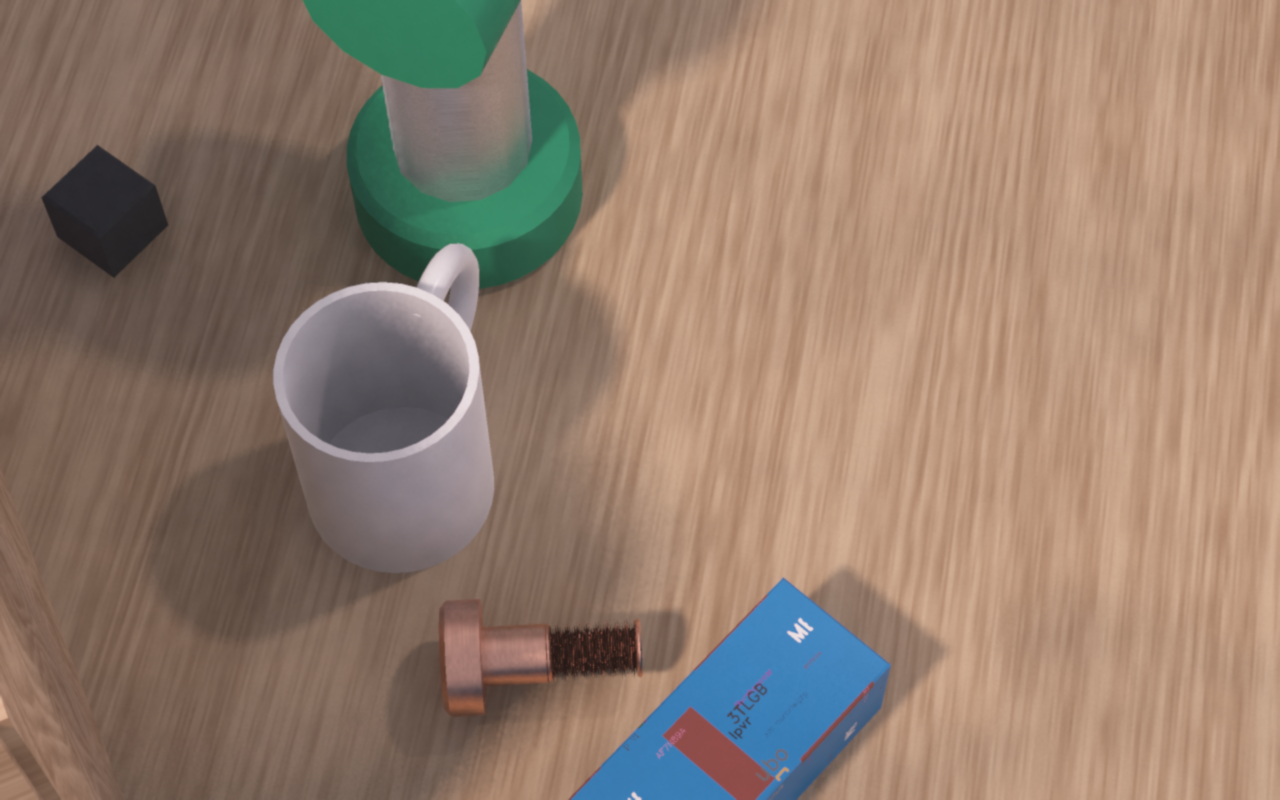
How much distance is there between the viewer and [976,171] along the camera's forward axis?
2.948ft

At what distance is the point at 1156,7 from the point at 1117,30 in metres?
0.020

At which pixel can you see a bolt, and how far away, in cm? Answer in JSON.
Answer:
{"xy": [521, 654], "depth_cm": 77.7}

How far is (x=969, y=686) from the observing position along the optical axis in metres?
0.801

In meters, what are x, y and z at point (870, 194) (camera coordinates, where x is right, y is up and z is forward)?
(0.086, 0.076, 0.894)

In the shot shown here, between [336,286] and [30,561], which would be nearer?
[30,561]

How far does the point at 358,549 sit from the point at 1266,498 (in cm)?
31.3

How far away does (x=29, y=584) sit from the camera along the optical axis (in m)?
0.750

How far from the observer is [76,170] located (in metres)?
0.866

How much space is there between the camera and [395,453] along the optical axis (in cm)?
74.9

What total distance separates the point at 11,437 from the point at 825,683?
0.303m

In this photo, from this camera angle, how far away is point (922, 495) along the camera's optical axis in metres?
0.834

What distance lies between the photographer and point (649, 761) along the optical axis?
74.7cm

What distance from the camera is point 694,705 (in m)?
0.756

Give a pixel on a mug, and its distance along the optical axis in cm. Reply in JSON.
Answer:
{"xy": [389, 400], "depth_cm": 84.2}

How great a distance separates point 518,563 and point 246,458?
0.343 ft

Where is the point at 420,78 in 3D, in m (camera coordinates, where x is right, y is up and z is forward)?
(-0.070, 0.103, 0.769)
